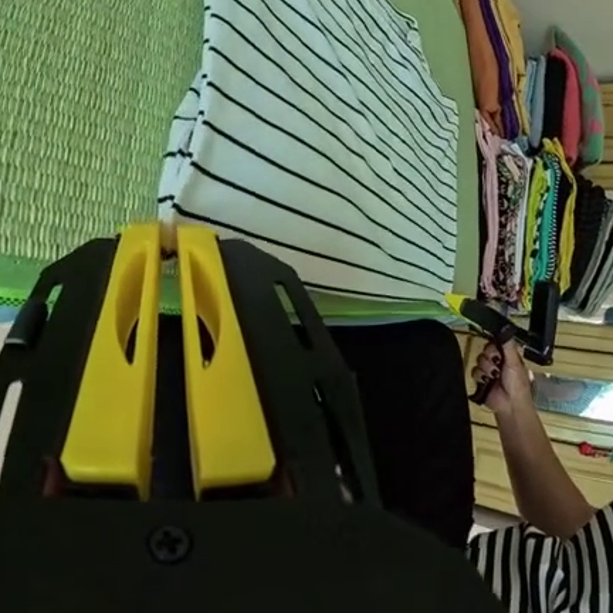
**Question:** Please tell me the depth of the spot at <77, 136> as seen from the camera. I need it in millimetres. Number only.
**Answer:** 251

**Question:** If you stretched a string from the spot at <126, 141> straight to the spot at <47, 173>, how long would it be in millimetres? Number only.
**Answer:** 79

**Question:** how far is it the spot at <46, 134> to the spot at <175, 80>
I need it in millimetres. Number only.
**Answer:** 145

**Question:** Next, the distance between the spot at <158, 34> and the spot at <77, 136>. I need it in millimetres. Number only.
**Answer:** 140

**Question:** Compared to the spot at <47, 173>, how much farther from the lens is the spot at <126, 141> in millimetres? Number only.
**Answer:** 53

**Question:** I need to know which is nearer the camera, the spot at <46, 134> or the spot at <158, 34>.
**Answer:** spot at <46, 134>

